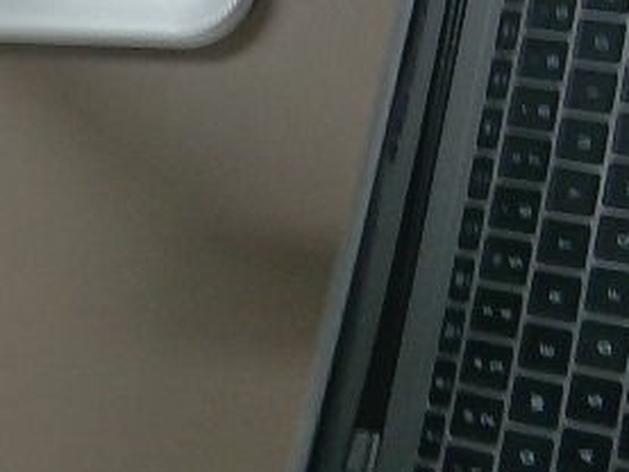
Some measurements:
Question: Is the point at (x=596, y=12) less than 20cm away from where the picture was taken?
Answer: No.

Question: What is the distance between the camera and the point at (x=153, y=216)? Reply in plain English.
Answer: Approximately 41.2cm.

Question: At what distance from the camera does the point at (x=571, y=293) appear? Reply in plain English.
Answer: The depth is 37.8cm.

